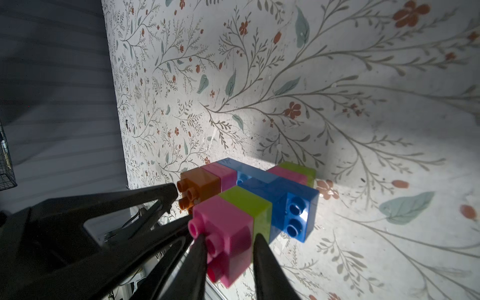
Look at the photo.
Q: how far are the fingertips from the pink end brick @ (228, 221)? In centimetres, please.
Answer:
1.5cm
